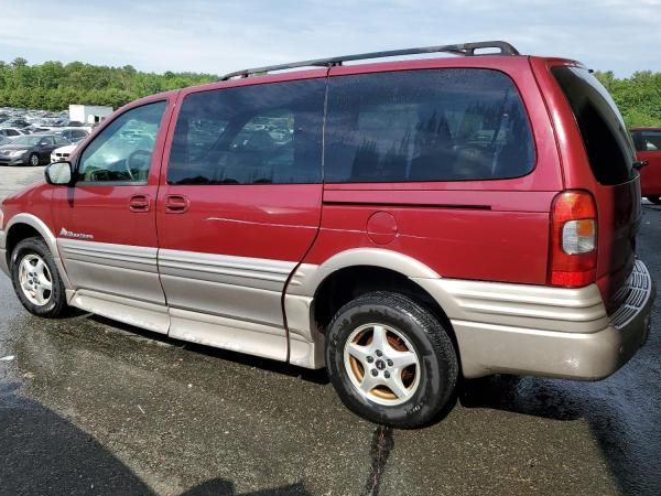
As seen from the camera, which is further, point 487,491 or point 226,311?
point 226,311

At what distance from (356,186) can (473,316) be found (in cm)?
89

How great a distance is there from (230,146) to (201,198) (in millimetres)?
374

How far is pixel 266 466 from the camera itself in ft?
9.26

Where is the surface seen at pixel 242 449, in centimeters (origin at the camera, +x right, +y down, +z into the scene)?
(-43, 99, 298)

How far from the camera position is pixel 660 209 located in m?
12.7

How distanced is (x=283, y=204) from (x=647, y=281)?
215cm

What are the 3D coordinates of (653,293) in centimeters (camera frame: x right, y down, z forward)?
(181, 26, 339)

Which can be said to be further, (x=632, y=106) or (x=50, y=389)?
(x=632, y=106)

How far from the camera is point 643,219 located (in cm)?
1121

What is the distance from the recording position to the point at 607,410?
349cm

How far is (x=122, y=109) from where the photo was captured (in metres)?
4.37

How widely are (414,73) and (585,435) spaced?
2088 millimetres

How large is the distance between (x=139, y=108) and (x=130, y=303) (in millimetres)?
1385

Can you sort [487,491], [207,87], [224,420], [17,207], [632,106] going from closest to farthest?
[487,491] < [224,420] < [207,87] < [17,207] < [632,106]

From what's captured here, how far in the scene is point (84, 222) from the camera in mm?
4409

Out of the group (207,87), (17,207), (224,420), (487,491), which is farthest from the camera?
(17,207)

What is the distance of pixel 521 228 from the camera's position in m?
2.70

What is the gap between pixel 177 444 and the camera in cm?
301

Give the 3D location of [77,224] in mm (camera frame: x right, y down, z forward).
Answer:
(-1882, -176, 4467)

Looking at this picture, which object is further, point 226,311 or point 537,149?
point 226,311

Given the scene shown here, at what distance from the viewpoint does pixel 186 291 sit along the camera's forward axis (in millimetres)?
3856

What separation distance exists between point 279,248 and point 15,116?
8310cm
